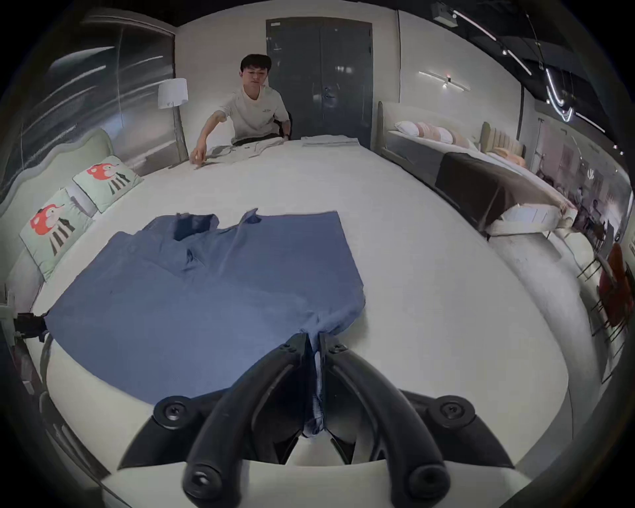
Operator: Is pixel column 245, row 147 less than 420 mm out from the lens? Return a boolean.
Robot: false
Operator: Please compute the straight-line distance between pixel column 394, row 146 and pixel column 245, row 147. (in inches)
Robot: 76.1 in
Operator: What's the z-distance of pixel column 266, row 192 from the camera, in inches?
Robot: 15.7 in
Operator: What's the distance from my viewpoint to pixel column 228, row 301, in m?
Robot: 0.180 m
